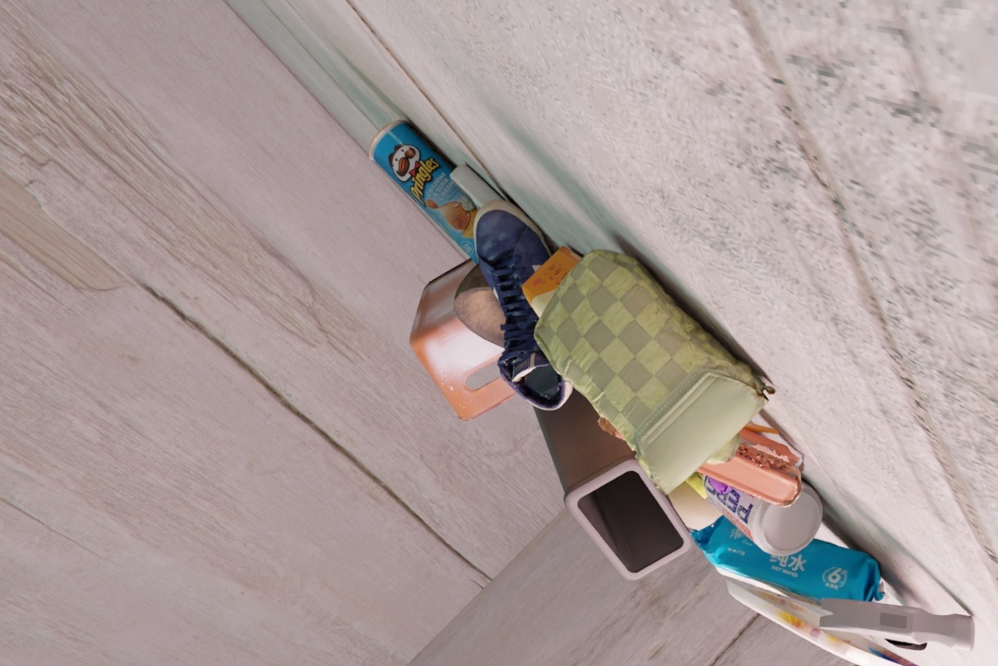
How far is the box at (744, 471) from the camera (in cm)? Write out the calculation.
Edges: (600, 418), (795, 500)
Real size parallel to the image plane ≈ 18.1 cm
Size in pixels = √((795 − 600)² + (500 − 418)²) = 212 px
Focal length ≈ 860 px
Distance from the camera = focal length × real size / size in pixels = 860 × 18.1 / 212 = 73.4 cm
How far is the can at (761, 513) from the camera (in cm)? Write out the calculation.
Edges: (708, 498), (822, 506)
Real size parallel to the image plane ≈ 11.9 cm
Size in pixels = √((822 − 708)² + (506 − 498)²) = 114 px
Distance from the camera = focal length × real size / size in pixels = 860 × 11.9 / 114 = 89.8 cm
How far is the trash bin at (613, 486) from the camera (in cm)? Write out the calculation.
Edges: (542, 410), (666, 564)
Real size parallel to the image plane ≈ 24.2 cm
Size in pixels = √((666 − 542)² + (564 − 410)²) = 198 px
Distance from the camera = focal length × real size / size in pixels = 860 × 24.2 / 198 = 105.1 cm
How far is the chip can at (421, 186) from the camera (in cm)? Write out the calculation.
Edges: (369, 147), (476, 255)
Real size parallel to the image plane ≈ 20.3 cm
Size in pixels = √((476 − 369)² + (255 − 147)²) = 152 px
Distance from the camera = focal length × real size / size in pixels = 860 × 20.3 / 152 = 114.9 cm
